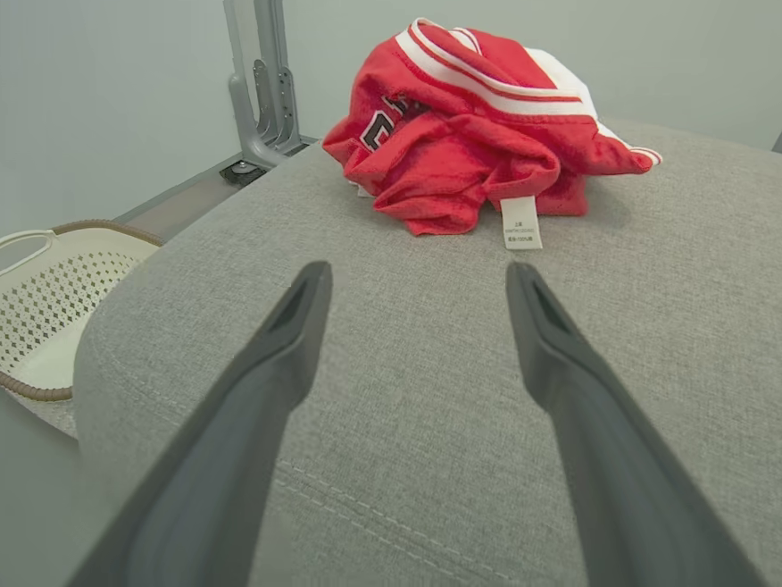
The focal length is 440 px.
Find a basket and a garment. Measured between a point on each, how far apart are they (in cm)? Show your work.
Basket: pixel (43, 300), depth ≈ 57.5 cm
Garment: pixel (472, 131), depth ≈ 27.9 cm
Gap across the image ≈ 55.2 cm
Depth gap = 57.5 - 27.9 = 29.6 cm
Total distance = sqrt(gap across the image^2 + depth gap^2) = sqrt(55.2^2 + 29.6^2) = 62.6 cm
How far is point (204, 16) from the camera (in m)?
0.771
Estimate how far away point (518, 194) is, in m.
0.256
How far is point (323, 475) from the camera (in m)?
0.179
